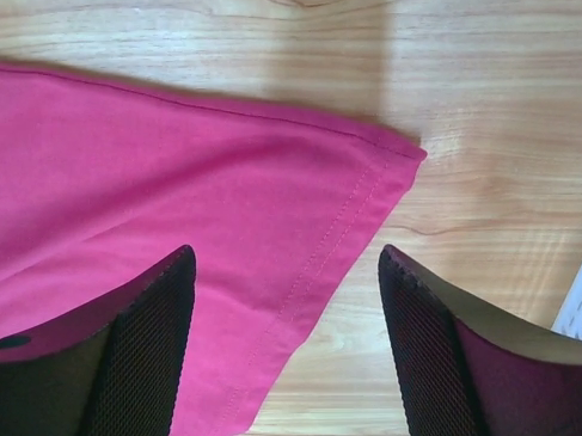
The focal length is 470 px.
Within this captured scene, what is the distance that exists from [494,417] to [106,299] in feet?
0.25

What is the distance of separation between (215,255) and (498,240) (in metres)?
0.14

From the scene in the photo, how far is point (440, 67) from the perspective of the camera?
17.3 centimetres

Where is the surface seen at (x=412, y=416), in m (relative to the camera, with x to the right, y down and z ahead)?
(0.029, 0.048, 0.114)

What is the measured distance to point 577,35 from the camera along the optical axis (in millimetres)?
164

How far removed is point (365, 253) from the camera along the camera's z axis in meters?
0.23

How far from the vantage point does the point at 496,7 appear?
160mm

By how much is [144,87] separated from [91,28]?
29mm

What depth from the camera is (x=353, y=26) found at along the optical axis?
16.6 cm

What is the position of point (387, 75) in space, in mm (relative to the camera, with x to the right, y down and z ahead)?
(37, -55, 176)

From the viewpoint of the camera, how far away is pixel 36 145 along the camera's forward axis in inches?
7.81

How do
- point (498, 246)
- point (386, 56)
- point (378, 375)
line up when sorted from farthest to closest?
point (378, 375), point (498, 246), point (386, 56)

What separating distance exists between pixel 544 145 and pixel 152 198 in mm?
172

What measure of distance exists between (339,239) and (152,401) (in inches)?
5.26

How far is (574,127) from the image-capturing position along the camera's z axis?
185 mm

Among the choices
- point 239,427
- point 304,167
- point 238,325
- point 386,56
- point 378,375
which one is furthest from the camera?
point 239,427

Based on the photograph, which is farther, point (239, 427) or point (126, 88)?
point (239, 427)

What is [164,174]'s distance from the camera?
0.20m

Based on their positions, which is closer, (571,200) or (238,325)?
(571,200)

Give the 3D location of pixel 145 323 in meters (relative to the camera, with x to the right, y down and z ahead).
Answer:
(-0.031, 0.022, 0.099)

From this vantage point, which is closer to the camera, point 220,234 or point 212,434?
point 220,234

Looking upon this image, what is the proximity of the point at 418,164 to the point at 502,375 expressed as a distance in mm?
142

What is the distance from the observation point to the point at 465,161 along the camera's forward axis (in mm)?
197
